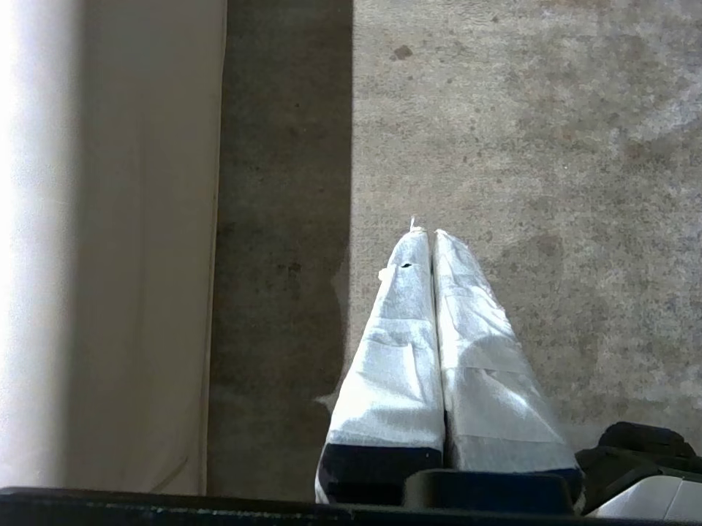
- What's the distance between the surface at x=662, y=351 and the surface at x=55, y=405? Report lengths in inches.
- Just about 26.6 inches.
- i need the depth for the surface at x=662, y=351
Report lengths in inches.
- Its depth is about 23.8 inches.
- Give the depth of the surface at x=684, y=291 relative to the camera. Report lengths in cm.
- Roughly 61.2 centimetres from the viewpoint.
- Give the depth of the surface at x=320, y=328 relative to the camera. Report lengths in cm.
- That's 62.1 centimetres.
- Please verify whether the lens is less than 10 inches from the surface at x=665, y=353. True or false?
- False
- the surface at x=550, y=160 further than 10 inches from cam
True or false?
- True
